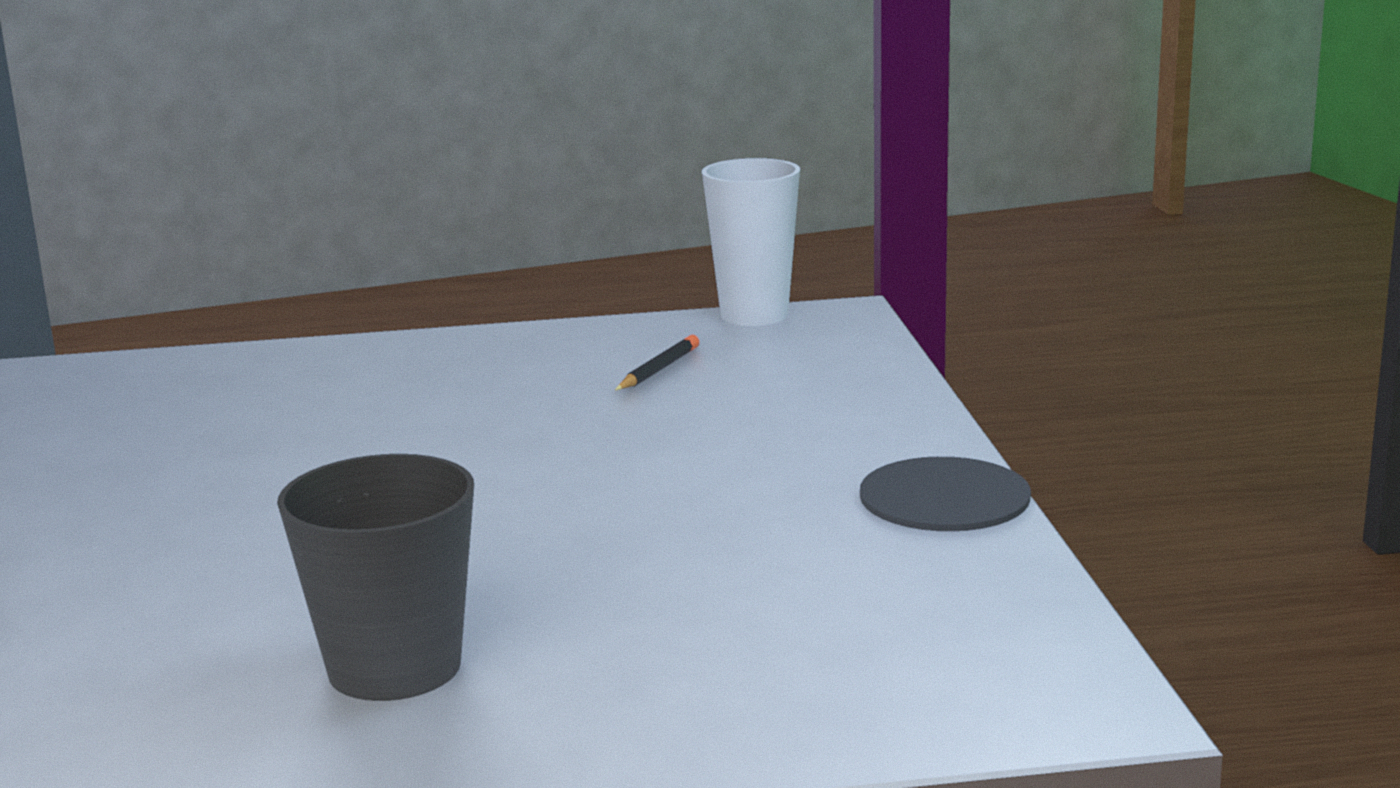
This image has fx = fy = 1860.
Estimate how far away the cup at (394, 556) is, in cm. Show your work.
True size ≈ 11.2 cm
Opposite edges: (365, 456), (433, 689)
Size in the image = √((433 − 365)² + (689 − 456)²) = 243 px
Distance = focal length × true size / size in the image = 1860 × 11.2 / 243 = 85.7 cm
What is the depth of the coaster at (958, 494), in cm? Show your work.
True size ≈ 9.1 cm
Opposite edges: (860, 494), (1030, 494)
Size in the image = 1030 − 860 = 170 px
Distance = focal length × true size / size in the image = 1860 × 9.1 / 170 = 99.6 cm
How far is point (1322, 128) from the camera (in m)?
4.476
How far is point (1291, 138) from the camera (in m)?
4.499
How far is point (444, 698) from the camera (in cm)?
82.0
